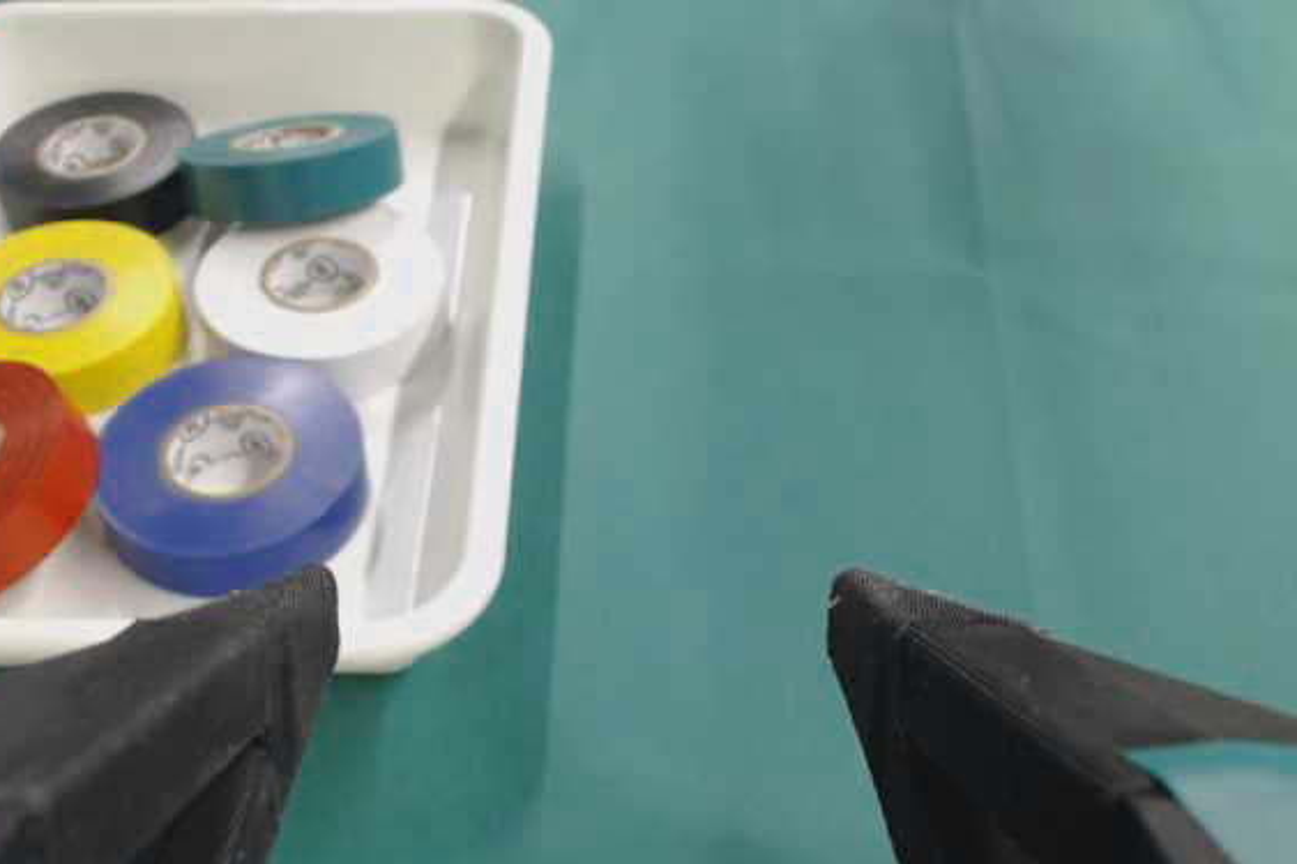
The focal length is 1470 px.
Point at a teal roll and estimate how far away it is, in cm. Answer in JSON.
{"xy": [300, 167], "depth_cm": 45.6}
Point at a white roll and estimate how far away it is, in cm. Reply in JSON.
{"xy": [342, 293], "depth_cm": 46.3}
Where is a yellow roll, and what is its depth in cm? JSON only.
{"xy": [77, 300], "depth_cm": 45.8}
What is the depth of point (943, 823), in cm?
13.6
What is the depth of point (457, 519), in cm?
38.3
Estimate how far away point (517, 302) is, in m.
0.42
